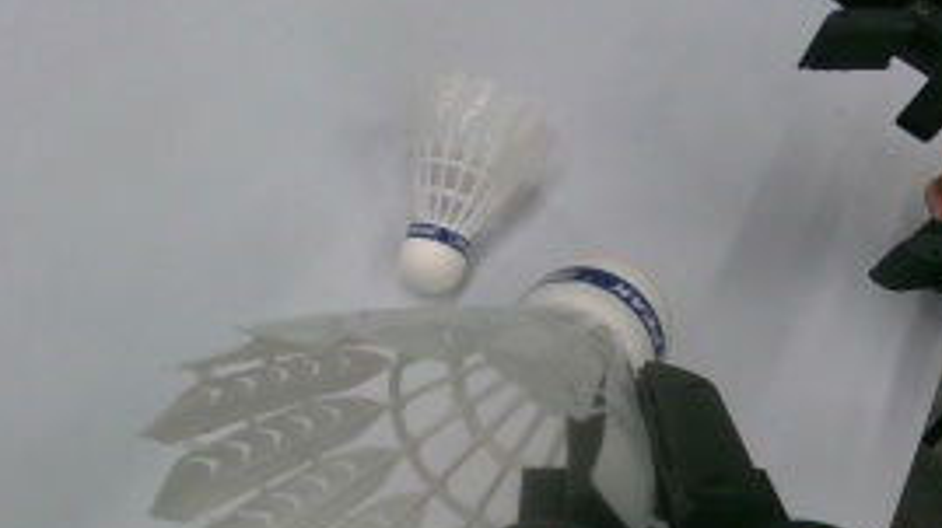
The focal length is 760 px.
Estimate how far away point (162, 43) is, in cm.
32.1
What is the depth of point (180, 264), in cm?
28.7
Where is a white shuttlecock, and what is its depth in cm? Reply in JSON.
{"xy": [485, 134], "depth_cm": 29.1}
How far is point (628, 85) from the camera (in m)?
0.388
